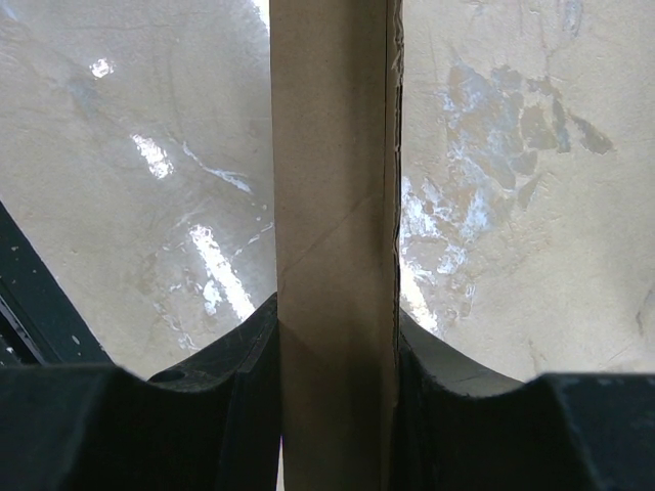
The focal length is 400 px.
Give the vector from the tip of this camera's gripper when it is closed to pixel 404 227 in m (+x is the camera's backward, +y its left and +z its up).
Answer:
(-0.098, -0.044, 0.033)

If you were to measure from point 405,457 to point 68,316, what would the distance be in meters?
0.228

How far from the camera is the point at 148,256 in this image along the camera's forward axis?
0.768 ft

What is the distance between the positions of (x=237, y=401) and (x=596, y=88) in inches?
11.10

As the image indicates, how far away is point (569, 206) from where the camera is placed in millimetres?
256

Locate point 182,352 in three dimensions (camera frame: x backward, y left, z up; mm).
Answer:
(-245, 93, -61)

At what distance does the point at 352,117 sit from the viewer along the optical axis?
0.102 meters

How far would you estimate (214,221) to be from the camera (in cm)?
23.5

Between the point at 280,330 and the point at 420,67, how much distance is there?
189 mm

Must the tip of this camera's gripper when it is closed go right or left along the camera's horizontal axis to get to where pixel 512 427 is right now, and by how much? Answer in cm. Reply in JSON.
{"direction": "right", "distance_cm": 2.0}

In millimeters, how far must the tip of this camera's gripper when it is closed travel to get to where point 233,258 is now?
108

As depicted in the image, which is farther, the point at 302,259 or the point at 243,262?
the point at 243,262

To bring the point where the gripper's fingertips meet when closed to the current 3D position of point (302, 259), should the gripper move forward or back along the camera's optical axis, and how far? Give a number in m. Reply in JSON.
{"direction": "back", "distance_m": 0.039}

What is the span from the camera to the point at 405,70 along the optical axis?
23.3 cm

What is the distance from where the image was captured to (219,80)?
0.224m

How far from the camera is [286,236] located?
110 mm

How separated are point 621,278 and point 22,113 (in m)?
0.378

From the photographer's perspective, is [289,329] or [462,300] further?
[462,300]

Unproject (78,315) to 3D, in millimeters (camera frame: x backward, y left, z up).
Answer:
(-235, 152, -38)

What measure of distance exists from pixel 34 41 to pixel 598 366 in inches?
15.62

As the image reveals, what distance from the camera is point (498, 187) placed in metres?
0.250

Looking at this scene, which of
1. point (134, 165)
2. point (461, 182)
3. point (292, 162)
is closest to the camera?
point (292, 162)

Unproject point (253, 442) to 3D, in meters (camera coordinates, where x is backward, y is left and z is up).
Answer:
(-0.081, 0.017, -0.039)

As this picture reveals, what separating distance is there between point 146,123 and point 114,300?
10.4cm

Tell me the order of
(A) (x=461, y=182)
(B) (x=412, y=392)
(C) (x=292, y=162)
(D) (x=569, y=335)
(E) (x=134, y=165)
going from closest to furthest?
(B) (x=412, y=392)
(C) (x=292, y=162)
(E) (x=134, y=165)
(A) (x=461, y=182)
(D) (x=569, y=335)

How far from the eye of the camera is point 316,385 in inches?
4.56
